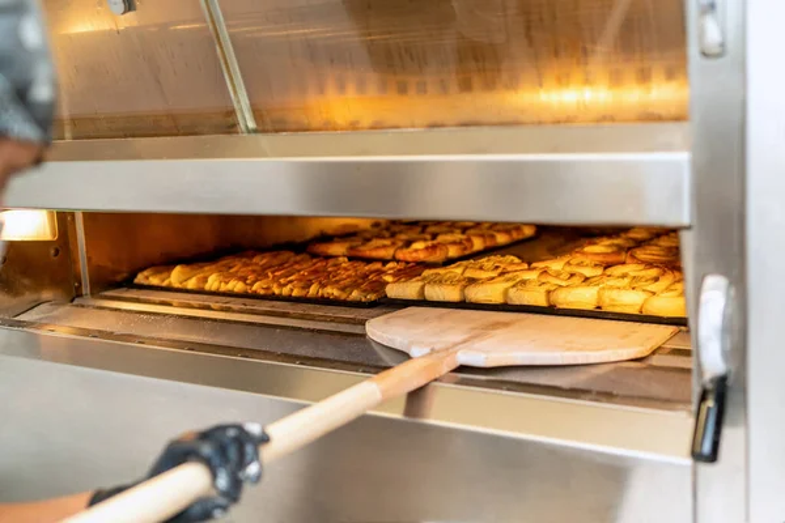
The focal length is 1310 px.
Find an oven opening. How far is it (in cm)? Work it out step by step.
Pixel: (360, 285)
Opposite edges: (4, 269), (684, 311)
Size in pixels = √((684 − 4)² + (311 − 269)²) = 681 px
True size ≈ 104.9 cm
Depth = focal length × true size / size in pixels = 1310 × 104.9 / 681 = 201.8 cm
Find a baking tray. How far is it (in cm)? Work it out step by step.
Pixel: (542, 311)
Opposite edges: (380, 301), (686, 322)
Size in pixels = √((686 − 380)² + (322 − 301)²) = 307 px
True size ≈ 41.0 cm
Depth = focal length × true size / size in pixels = 1310 × 41.0 / 307 = 175.0 cm
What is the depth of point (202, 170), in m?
1.622
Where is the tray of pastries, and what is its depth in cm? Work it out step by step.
Pixel: (567, 280)
Opposite edges: (386, 290), (682, 275)
Size in pixels = √((682 − 386)² + (290 − 275)²) = 296 px
True size ≈ 43.2 cm
Depth = focal length × true size / size in pixels = 1310 × 43.2 / 296 = 191.2 cm
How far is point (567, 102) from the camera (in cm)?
146.8
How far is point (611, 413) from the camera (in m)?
1.457
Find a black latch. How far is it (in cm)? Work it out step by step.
Pixel: (709, 421)
Opposite edges: (703, 462), (716, 378)
Size in pixels = √((716 − 703)² + (462 − 378)²) = 85 px
True size ≈ 8.7 cm
Depth = focal length × true size / size in pixels = 1310 × 8.7 / 85 = 134.1 cm
